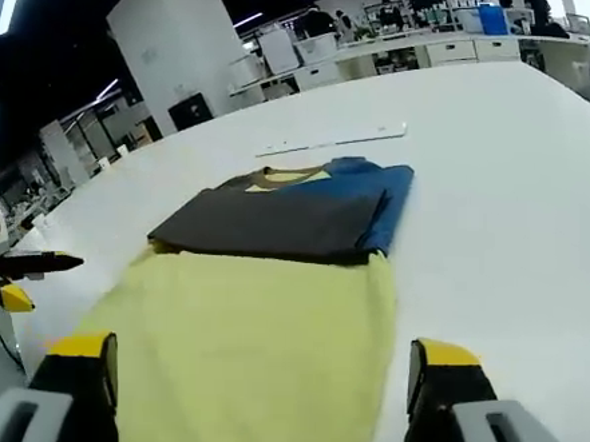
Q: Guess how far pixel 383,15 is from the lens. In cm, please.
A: 420.2 centimetres
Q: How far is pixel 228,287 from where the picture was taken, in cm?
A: 24.8 centimetres
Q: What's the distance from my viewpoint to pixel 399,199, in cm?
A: 27.1 centimetres
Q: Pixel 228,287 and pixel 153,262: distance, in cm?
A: 14.6 centimetres
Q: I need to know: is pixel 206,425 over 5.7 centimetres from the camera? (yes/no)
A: Yes
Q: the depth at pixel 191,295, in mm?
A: 254 millimetres
